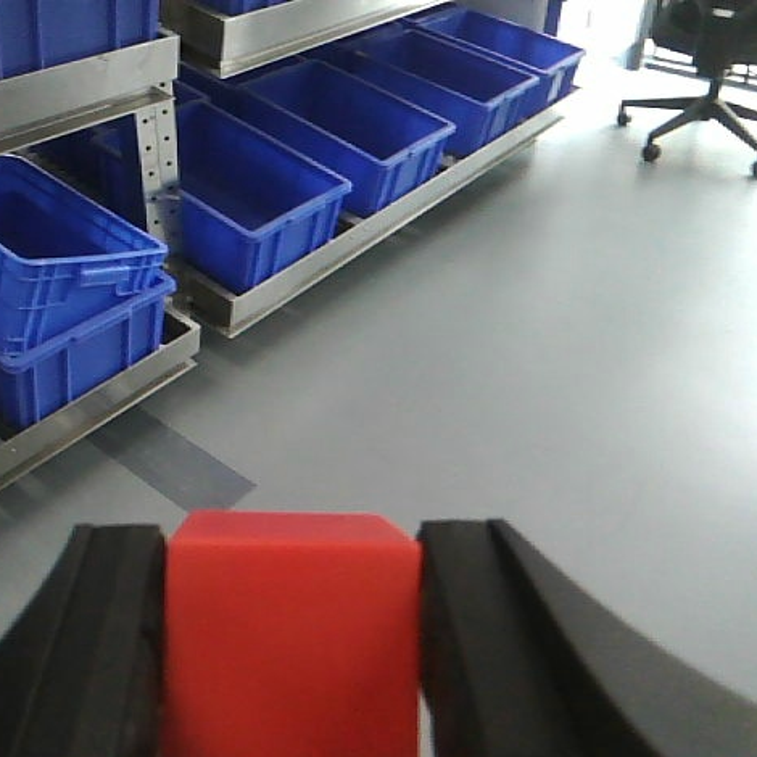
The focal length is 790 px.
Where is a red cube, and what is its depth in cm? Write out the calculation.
Pixel: (292, 608)
Opposite edges: (169, 641), (418, 643)
Size in the image = sqrt((418 - 169)**2 + (643 - 641)**2) = 249 px
Real size ~ 3.2 cm
Depth = focal length * real size / size in the image = 790 * 3.2 / 249 = 10.2 cm
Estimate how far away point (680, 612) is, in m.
1.29
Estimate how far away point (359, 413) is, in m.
1.70
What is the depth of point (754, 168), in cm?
272.8
